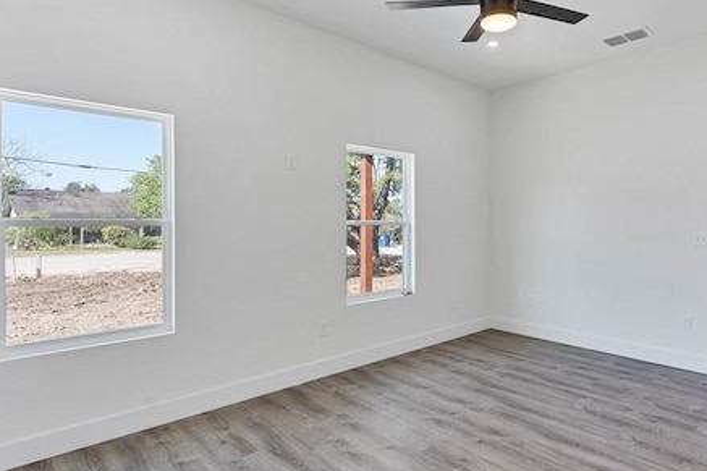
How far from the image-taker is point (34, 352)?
2.89m

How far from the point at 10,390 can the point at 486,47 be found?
445cm

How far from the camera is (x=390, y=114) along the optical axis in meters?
4.60

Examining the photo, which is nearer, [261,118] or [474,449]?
[474,449]

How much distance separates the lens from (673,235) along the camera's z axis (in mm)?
3910

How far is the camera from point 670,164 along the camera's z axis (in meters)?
3.94

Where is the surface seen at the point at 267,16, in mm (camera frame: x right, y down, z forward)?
(-663, -1772, 3748)

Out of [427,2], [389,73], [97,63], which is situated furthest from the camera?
[389,73]

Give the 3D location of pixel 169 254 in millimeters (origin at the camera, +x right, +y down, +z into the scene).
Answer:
(-1274, 141, 3355)

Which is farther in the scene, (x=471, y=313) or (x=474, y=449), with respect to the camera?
(x=471, y=313)

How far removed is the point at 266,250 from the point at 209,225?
487 mm

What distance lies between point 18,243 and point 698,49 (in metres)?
5.49

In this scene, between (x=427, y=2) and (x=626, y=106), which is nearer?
(x=427, y=2)

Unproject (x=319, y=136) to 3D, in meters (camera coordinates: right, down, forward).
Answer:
(-0.27, -0.88, 4.04)

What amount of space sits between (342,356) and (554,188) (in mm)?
3061

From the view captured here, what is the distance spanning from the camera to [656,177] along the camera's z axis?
4047 mm

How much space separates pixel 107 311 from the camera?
10.5 feet

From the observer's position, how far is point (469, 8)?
3.49 m

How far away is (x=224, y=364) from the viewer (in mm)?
3534

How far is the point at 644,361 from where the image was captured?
4.05m

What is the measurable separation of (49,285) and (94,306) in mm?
282

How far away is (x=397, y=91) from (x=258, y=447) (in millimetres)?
3524

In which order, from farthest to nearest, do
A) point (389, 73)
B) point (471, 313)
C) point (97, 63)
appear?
point (471, 313), point (389, 73), point (97, 63)
